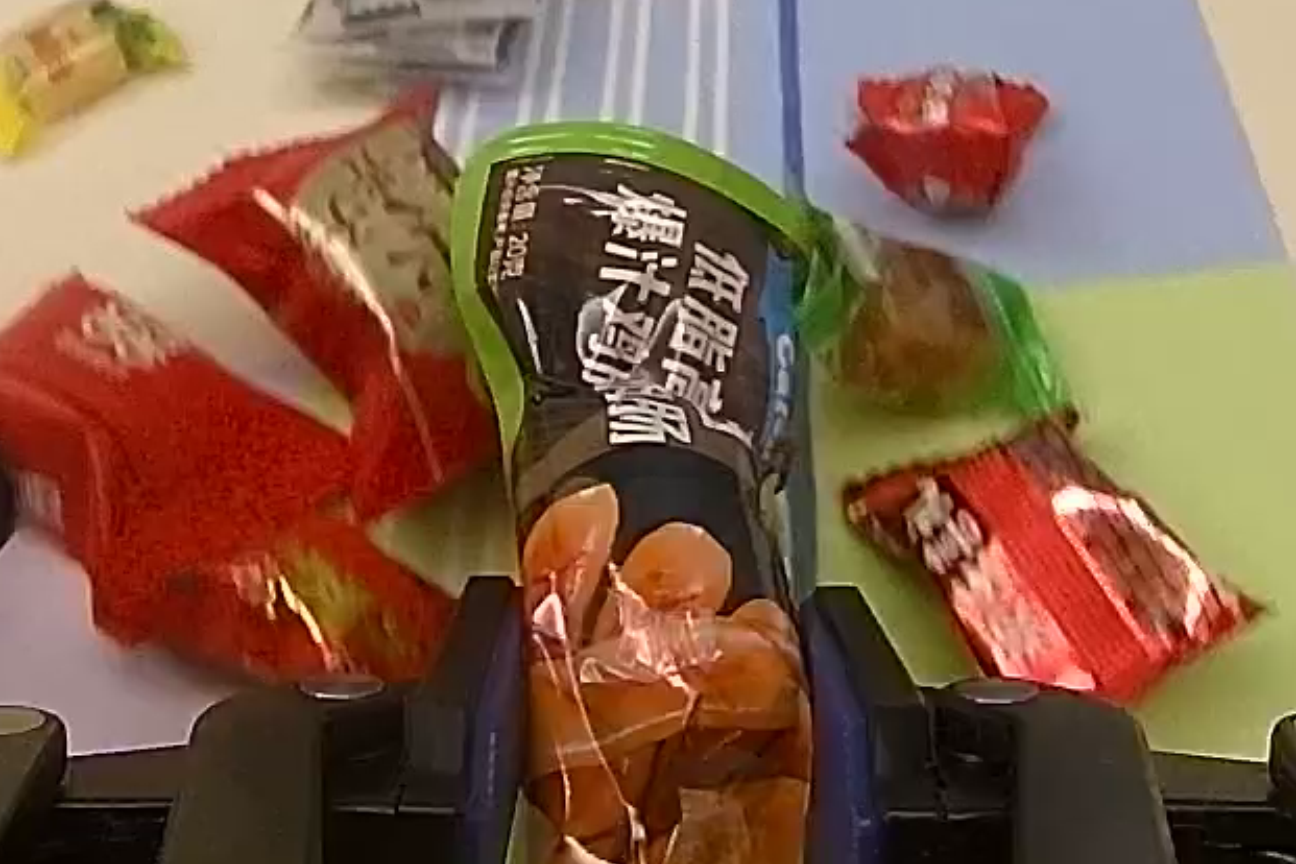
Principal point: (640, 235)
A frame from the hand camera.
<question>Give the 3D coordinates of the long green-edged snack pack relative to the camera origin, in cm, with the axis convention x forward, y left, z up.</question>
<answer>(15.1, 0.1, -1.4)</answer>
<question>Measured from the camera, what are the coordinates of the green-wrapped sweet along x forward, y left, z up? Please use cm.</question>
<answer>(20.9, -3.5, -1.1)</answer>
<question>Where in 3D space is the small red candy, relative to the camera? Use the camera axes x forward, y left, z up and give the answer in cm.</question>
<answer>(23.1, -4.3, 1.6)</answer>
